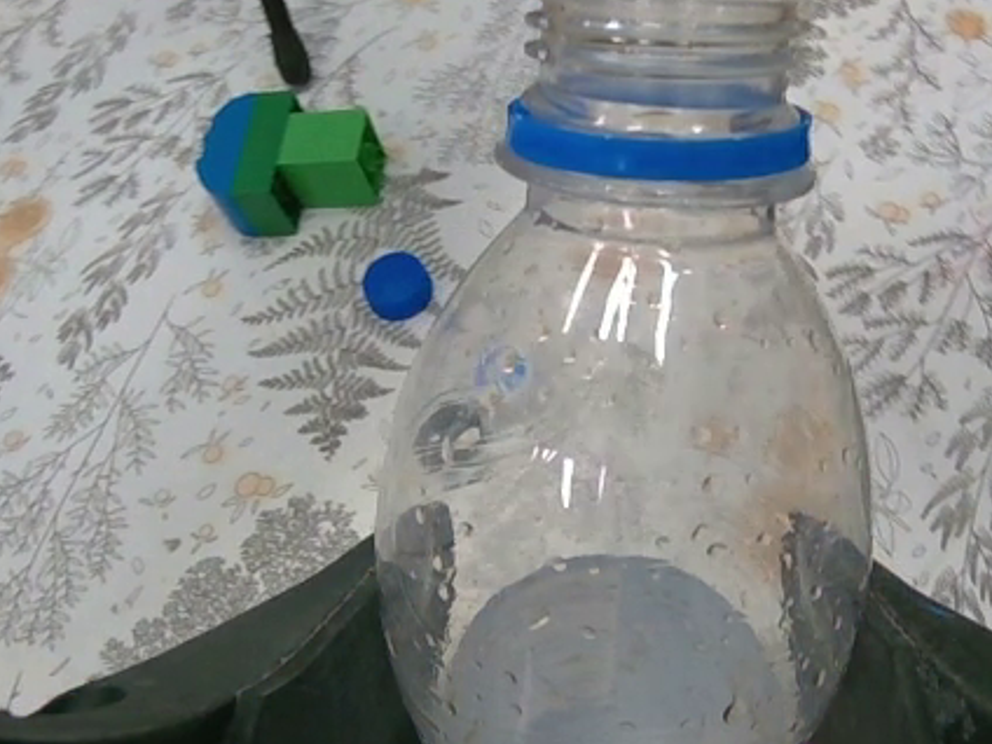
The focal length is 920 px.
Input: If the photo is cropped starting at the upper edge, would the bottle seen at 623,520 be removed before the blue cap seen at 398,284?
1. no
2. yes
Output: 1
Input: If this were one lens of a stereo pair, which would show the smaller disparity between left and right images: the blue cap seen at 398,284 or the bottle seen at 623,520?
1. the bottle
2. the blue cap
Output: 2
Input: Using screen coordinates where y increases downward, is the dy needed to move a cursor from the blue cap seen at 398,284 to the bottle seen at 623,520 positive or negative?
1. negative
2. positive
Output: 2
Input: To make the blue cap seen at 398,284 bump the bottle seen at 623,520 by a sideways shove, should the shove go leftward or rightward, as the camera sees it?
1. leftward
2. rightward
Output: 2
